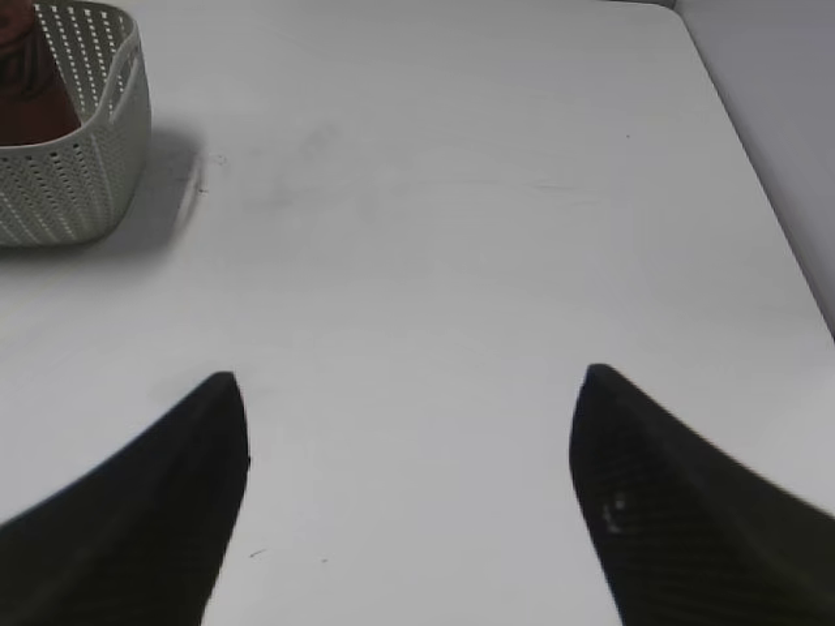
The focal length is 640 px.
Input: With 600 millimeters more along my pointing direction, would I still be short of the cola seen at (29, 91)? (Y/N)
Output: N
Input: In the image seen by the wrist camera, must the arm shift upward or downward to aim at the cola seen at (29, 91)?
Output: Up
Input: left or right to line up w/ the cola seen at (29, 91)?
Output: Left
